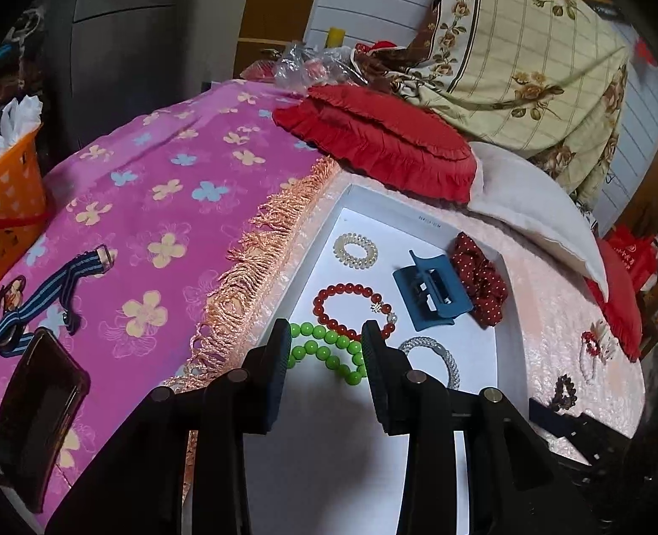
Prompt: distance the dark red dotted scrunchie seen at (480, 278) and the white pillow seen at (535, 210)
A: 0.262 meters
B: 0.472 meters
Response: A: 0.262 meters

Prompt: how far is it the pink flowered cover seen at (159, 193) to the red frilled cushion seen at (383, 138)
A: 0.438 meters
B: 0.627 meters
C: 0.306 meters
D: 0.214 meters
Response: C: 0.306 meters

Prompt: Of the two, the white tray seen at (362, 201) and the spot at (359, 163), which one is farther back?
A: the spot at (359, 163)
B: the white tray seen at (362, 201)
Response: A: the spot at (359, 163)

